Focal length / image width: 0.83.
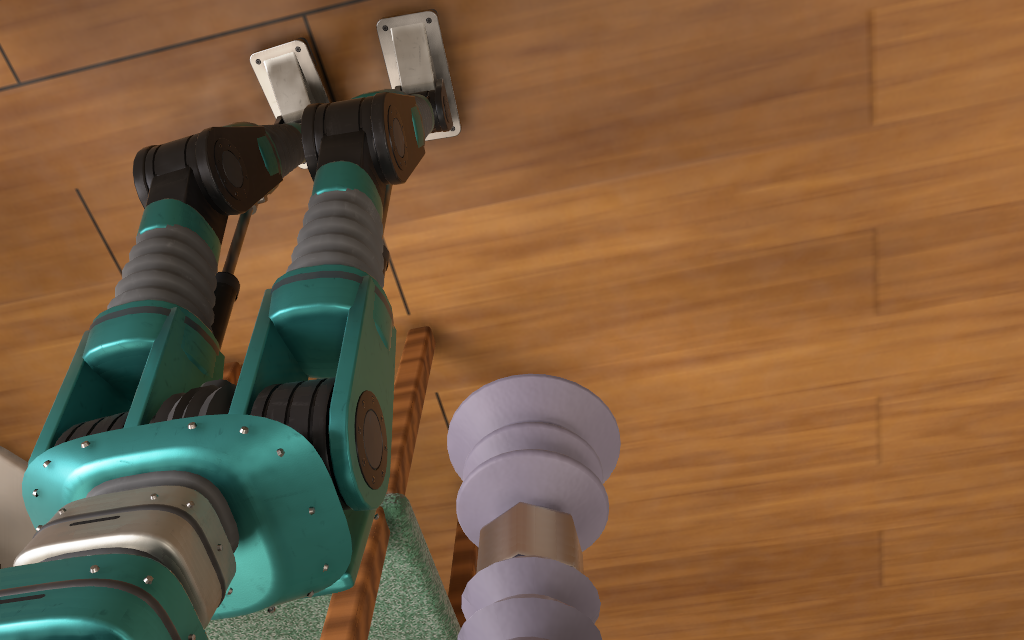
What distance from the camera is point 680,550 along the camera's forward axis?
185.2cm

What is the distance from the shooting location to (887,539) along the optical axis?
5.944 ft

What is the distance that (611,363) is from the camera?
1.599 m

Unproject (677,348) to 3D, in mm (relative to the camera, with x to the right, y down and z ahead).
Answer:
(305, 52, 1576)

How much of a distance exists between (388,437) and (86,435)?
24.3cm

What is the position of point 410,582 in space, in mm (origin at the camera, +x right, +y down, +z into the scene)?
(-143, 369, 1203)

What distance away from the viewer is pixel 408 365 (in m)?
1.464

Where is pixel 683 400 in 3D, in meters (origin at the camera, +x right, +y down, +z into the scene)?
(0.328, 0.154, 1.639)

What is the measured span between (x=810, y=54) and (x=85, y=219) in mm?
1224

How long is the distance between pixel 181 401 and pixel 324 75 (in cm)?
78.8

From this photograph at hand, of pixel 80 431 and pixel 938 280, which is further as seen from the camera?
pixel 938 280

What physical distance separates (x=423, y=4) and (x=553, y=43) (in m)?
0.202

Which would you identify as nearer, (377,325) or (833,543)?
(377,325)

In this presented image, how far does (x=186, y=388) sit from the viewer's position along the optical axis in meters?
0.757

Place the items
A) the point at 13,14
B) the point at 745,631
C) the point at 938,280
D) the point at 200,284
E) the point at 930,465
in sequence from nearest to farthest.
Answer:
the point at 200,284 < the point at 13,14 < the point at 938,280 < the point at 930,465 < the point at 745,631

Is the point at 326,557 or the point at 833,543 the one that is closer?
the point at 326,557

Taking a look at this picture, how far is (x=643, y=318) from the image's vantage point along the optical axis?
60.82 inches

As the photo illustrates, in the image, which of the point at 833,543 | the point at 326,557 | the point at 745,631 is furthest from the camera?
the point at 745,631

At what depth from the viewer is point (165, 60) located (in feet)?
4.361

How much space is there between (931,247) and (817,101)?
1.128ft

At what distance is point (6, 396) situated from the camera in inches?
66.72

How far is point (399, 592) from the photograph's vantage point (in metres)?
1.215

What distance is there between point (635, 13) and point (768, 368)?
2.293 feet
